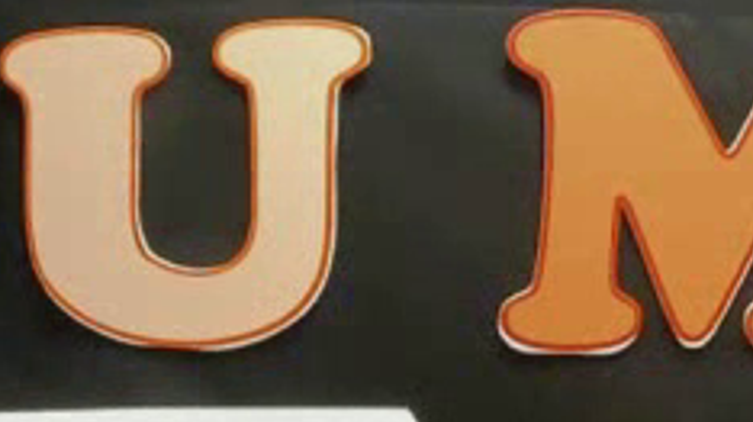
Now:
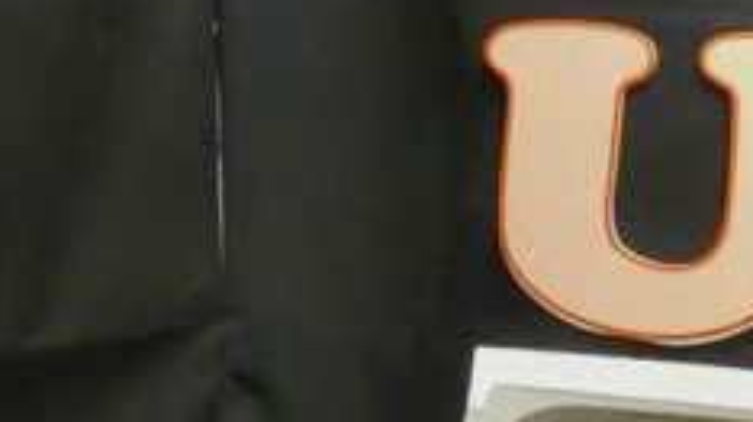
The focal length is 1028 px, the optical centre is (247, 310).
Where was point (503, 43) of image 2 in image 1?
[16, 57]
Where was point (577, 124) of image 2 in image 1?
[94, 133]
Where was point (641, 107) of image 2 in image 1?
[157, 110]
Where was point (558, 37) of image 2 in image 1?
[69, 45]
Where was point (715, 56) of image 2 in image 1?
[229, 49]
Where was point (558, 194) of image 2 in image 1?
[82, 208]
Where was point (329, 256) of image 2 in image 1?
out of view
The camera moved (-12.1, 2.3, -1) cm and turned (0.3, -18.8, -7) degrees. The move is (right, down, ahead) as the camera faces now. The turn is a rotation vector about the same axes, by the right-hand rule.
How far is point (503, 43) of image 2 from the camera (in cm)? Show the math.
In image 1: (16, 57)
Lens distortion: too large to triangulate
Depth by eye ≈ 90.7 cm
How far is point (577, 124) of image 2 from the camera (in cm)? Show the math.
In image 1: (94, 133)
Lens distortion: too large to triangulate
Depth by eye ≈ 87.3 cm
